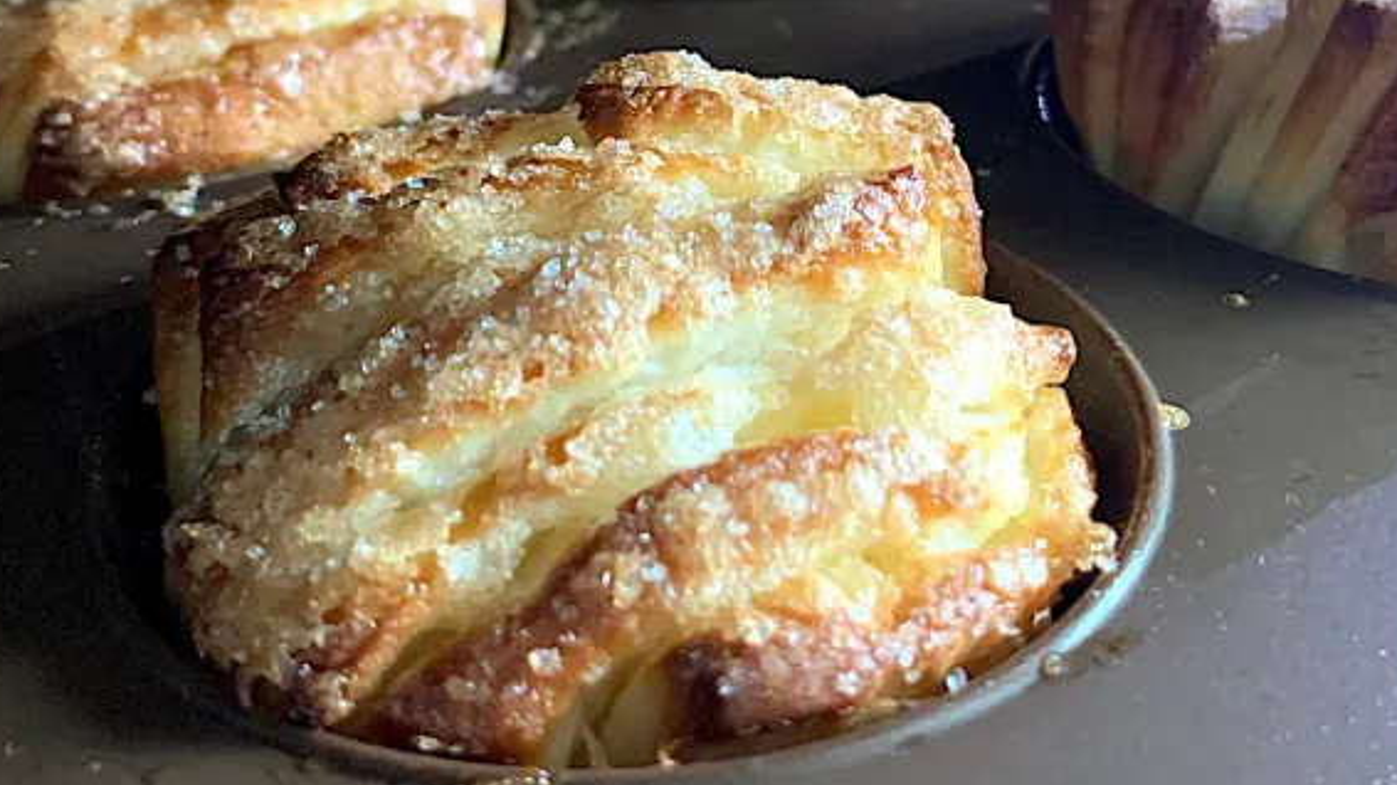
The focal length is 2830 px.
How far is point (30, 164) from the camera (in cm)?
24.9
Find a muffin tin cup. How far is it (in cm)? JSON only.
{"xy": [1069, 623], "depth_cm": 19.1}
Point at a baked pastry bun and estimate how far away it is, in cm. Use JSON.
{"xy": [615, 423], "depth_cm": 18.7}
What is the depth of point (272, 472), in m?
0.188
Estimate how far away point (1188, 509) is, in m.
0.204
